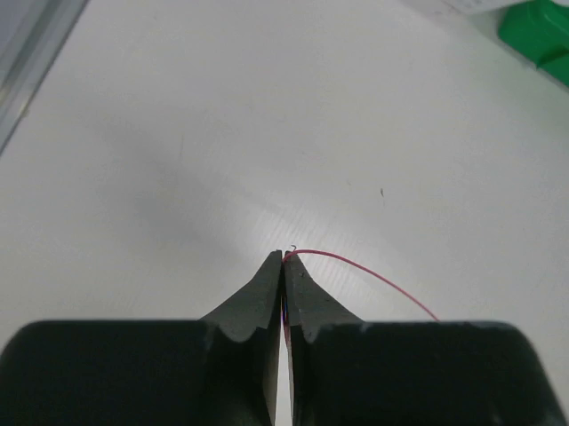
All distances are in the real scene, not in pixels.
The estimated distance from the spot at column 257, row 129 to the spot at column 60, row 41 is 170 millimetres.
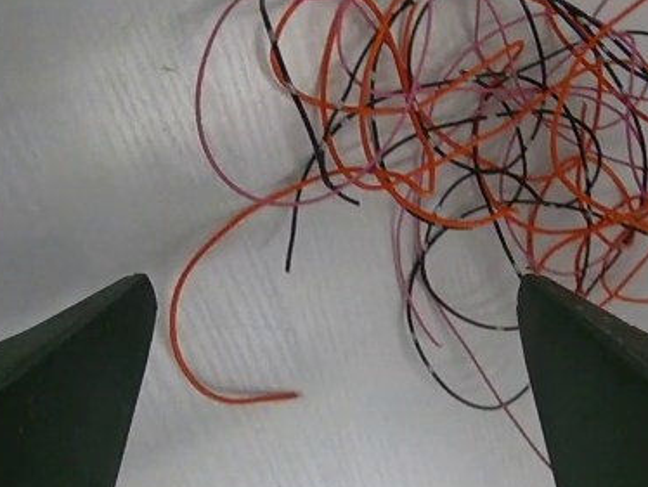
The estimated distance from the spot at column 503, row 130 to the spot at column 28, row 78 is 160 millimetres.
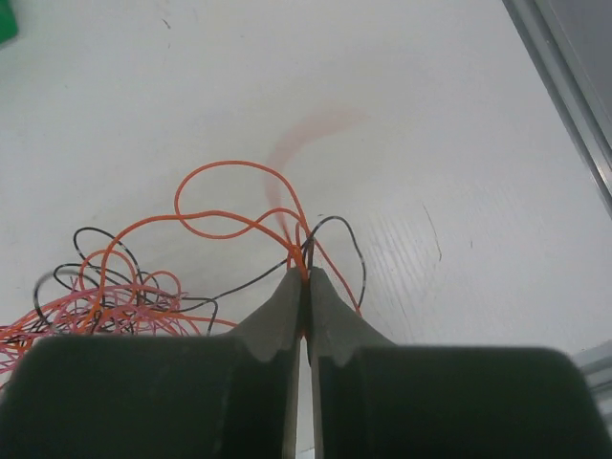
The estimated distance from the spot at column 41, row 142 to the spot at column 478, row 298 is 433 millimetres.
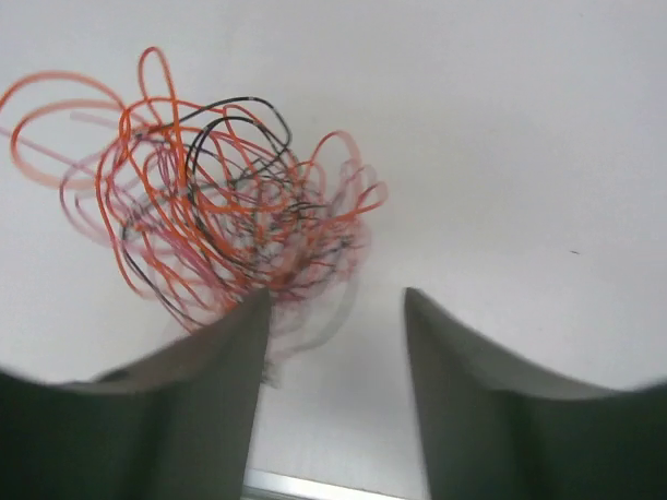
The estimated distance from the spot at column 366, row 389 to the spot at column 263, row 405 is 73 millimetres.
